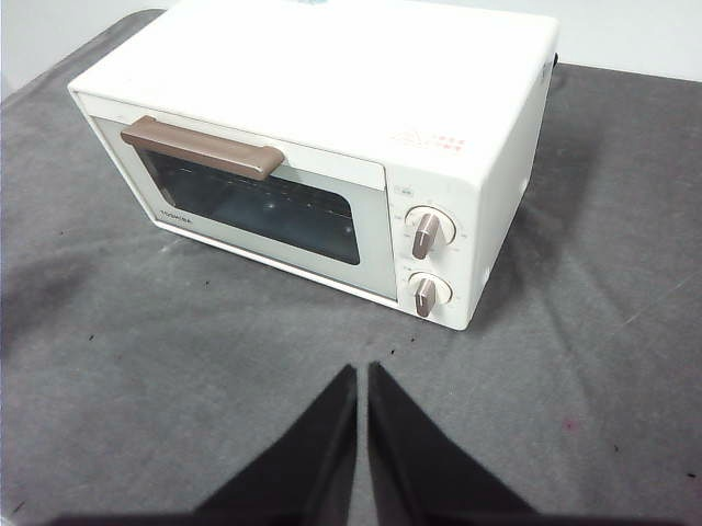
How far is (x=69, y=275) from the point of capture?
0.556 meters

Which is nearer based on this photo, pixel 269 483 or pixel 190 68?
pixel 269 483

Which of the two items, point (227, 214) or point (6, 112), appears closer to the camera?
point (227, 214)

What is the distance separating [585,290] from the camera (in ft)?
1.554

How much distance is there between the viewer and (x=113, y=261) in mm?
563

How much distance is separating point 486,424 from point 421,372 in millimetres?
69

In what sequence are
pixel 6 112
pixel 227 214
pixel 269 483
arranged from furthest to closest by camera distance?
pixel 6 112, pixel 227 214, pixel 269 483

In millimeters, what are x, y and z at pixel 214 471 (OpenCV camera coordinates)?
(-118, 171, 405)

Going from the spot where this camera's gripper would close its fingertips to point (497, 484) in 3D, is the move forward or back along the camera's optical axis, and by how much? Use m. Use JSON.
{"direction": "back", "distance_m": 0.053}

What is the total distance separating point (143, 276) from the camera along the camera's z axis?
21.41 inches

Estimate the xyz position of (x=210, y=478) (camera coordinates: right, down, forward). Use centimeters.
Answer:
(-12.1, 17.6, 40.2)

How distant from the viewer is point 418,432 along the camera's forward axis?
0.086 m

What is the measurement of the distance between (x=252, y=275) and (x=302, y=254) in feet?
0.290

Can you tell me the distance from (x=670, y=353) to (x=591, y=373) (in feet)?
0.233

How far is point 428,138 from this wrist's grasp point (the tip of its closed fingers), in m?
0.229

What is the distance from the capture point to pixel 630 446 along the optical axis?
382mm

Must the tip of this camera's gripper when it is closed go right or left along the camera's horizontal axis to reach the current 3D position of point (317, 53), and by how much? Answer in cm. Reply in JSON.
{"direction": "left", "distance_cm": 3.5}

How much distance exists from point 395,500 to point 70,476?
437 mm

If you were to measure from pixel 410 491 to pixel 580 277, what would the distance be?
1.519 feet

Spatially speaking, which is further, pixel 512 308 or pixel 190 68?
pixel 512 308

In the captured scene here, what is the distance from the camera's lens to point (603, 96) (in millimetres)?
655

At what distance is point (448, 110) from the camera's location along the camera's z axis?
0.335 meters

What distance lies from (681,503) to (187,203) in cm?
49.7

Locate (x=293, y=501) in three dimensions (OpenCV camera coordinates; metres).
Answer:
(-0.009, 0.033, 0.068)

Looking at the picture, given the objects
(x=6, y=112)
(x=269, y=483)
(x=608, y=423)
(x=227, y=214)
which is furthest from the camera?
(x=6, y=112)

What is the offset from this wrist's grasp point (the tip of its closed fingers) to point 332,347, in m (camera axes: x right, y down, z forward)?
(-0.026, 0.052, 0.342)

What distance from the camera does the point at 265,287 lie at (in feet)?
1.696
